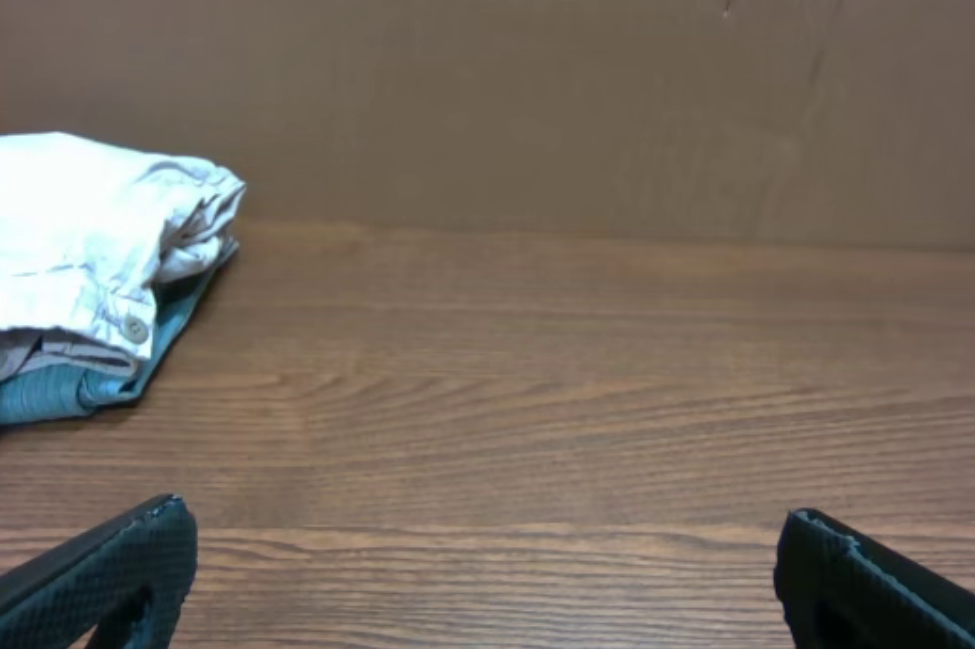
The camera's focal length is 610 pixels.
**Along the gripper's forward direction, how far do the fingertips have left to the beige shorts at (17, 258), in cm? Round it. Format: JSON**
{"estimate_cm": 23}

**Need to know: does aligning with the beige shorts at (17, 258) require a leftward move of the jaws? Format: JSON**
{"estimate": true}

